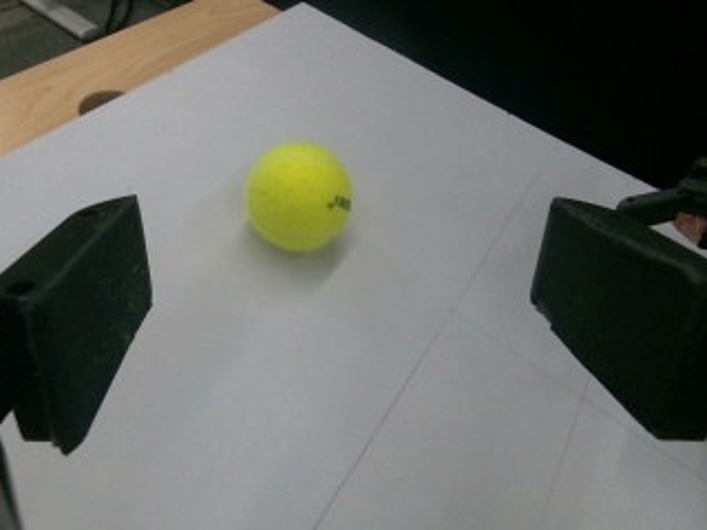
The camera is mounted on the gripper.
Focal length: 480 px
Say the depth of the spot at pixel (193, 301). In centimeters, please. 27.4 centimeters
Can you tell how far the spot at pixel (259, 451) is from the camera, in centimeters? 23.5 centimeters
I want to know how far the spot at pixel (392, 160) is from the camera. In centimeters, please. 39.8 centimeters
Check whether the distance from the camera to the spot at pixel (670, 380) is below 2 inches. no
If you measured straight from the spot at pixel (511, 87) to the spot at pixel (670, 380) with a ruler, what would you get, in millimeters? 1039 millimeters
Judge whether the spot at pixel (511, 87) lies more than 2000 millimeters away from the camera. no
